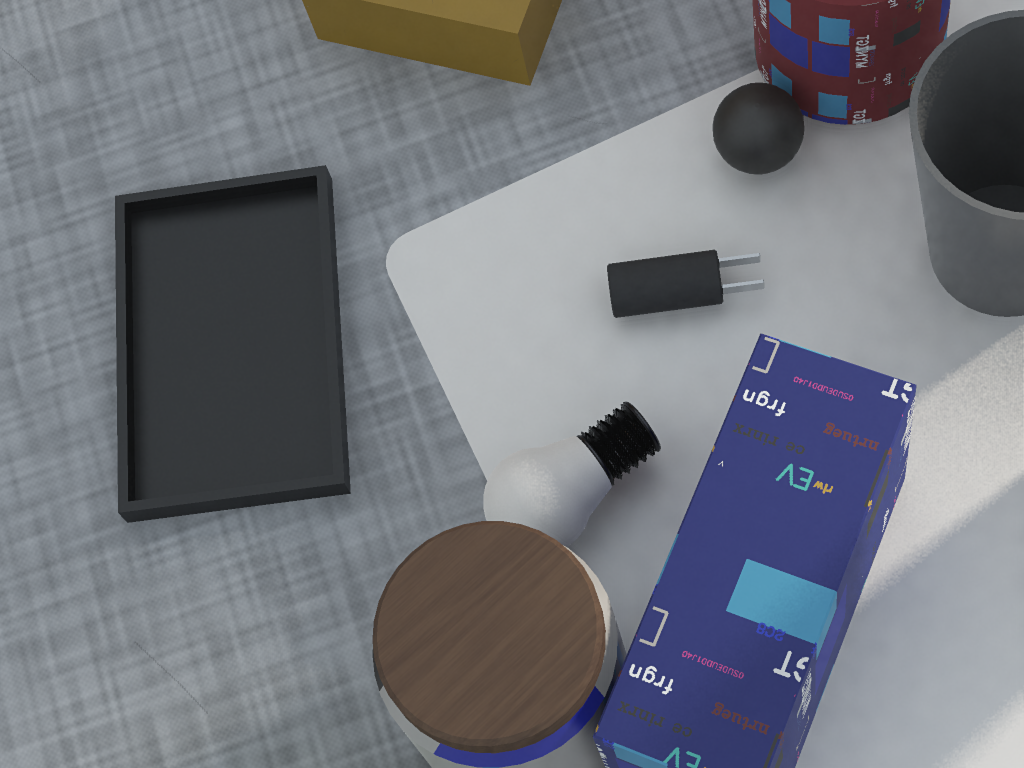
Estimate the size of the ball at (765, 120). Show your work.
Physical span ≈ 3.9 cm
Edge pixels: (726, 160), (790, 96)
Span in pixels = √((790 − 726)² + (160 − 96)²) = 91 px
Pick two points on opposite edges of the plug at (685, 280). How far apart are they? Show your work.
Physical span ≈ 2.3 cm
Edge pixels: (682, 254), (689, 307)
Span in pixels = √((689 − 682)² + (307 − 254)²) = 53 px
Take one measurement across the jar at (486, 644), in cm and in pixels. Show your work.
Physical span ≈ 9.0 cm
Edge pixels: (373, 644), (623, 644)
Span in pixels = 623 − 373 = 250 px
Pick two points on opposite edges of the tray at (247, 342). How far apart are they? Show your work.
Physical span ≈ 10.0 cm
Edge pixels: (116, 350), (341, 337)
Span in pixels = √((341 − 116)² + (350 − 337)²) = 225 px
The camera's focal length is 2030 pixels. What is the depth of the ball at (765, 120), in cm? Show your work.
Depth = focal length × physical span / span in pixels = 2030 × 3.9 / 91 = 87.0 cm
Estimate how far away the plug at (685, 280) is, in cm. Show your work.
Depth = focal length × physical span / span in pixels = 2030 × 2.3 / 53 = 88.1 cm
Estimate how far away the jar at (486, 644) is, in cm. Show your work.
Depth = focal length × physical span / span in pixels = 2030 × 9.0 / 250 = 73.1 cm
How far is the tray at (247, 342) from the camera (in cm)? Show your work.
Depth = focal length × physical span / span in pixels = 2030 × 10.0 / 225 = 90.2 cm
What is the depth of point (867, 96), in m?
0.874
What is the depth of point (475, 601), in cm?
72.1
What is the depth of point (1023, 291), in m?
0.825
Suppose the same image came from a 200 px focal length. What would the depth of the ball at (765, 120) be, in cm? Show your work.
Depth = focal length × physical span / span in pixels = 200 × 3.9 / 91 = 8.6 cm
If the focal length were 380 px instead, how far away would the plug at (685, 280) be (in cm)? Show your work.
Depth = focal length × physical span / span in pixels = 380 × 2.3 / 53 = 16.5 cm
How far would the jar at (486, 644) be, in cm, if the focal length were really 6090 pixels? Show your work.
Depth = focal length × physical span / span in pixels = 6090 × 9.0 / 250 = 219.2 cm
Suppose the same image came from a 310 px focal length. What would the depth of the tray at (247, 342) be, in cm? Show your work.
Depth = focal length × physical span / span in pixels = 310 × 10.0 / 225 = 13.8 cm
